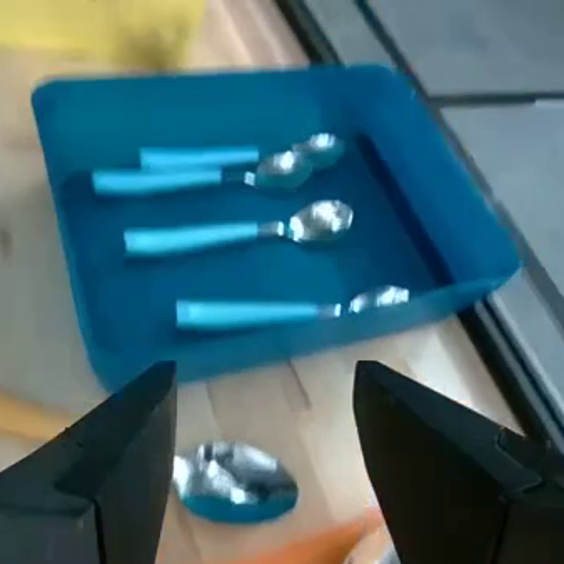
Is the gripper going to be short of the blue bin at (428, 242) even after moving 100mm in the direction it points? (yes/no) Yes.
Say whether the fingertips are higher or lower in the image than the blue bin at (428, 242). In the image, the fingertips appear lower than the blue bin at (428, 242).
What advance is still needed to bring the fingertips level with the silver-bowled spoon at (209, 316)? Looks like 19.8cm.
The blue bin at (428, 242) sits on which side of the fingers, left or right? Right, no doubt.
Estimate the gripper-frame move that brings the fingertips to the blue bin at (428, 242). Move the gripper 12.9cm to the right, 4.4cm down and 27.5cm forward.
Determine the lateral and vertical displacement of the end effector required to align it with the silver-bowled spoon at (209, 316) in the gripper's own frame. Go 2.2cm to the left and 6.7cm down.
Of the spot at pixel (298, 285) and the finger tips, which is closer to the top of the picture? The spot at pixel (298, 285) is nearer the top of the picture than the finger tips.
